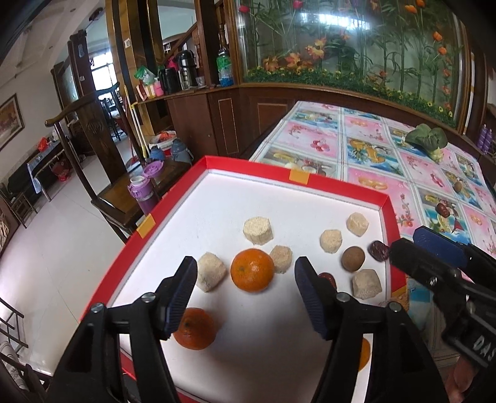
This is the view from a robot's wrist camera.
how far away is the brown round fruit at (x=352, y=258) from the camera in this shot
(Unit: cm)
About 14.5 cm.
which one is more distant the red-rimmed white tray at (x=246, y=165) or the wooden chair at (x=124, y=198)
The wooden chair.
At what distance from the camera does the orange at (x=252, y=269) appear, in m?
About 0.132 m.
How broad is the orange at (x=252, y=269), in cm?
About 3.3 cm.
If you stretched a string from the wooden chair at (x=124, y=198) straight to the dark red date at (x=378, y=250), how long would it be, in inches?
About 33.5 in.
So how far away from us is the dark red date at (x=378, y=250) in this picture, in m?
About 0.156 m.
